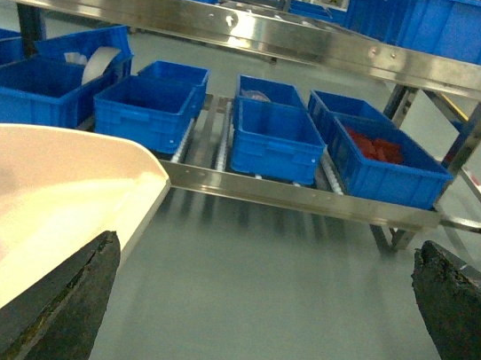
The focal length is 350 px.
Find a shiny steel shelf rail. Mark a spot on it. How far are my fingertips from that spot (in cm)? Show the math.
Where the fingertips would meet: pixel (264, 235), depth: about 10.1 cm
Shiny steel shelf rail: pixel (445, 75), depth: about 101.1 cm
Ahead = object depth - fingertip depth = 101.1 - 10.1 = 91.0 cm
Right of the fingertips: about 60.5 cm
Down from the fingertips: about -25.3 cm
Distance = sqrt(ahead^2 + right^2 + down^2) = sqrt(91.0^2 + 60.5^2 + (-25.3)^2) = 112.2 cm
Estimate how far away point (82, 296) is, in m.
0.078
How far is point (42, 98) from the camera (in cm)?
112.6
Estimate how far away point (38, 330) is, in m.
0.065
